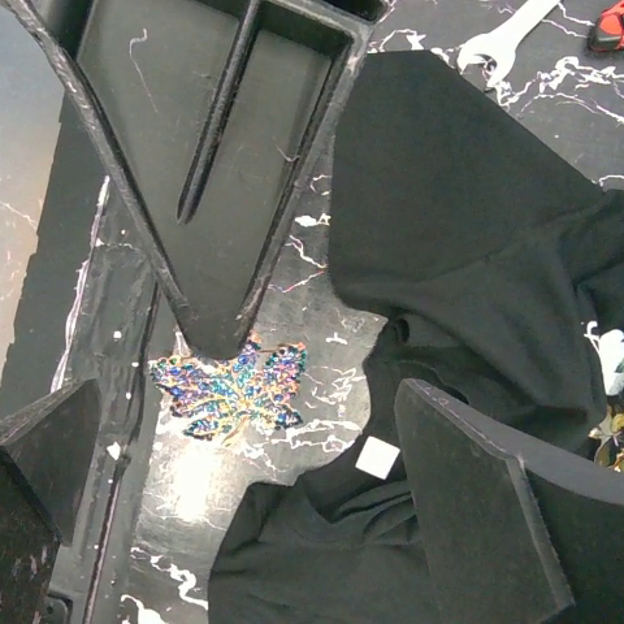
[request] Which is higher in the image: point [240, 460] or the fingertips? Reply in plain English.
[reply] The fingertips are higher in the image.
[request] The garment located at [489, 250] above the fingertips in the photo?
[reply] Yes.
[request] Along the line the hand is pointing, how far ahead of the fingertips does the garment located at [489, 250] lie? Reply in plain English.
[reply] Ignoring sideways offset, the garment located at [489, 250] is ahead of the fingertips along the approach axis by 23.8 centimeters.
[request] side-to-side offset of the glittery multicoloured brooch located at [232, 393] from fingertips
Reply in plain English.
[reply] The left-right offset of the glittery multicoloured brooch located at [232, 393] with respect to the end effector is 0.4 centimeters to the left.
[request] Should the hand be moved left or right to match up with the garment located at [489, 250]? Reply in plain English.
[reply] With the gripper as reference, the garment located at [489, 250] sits to the right.
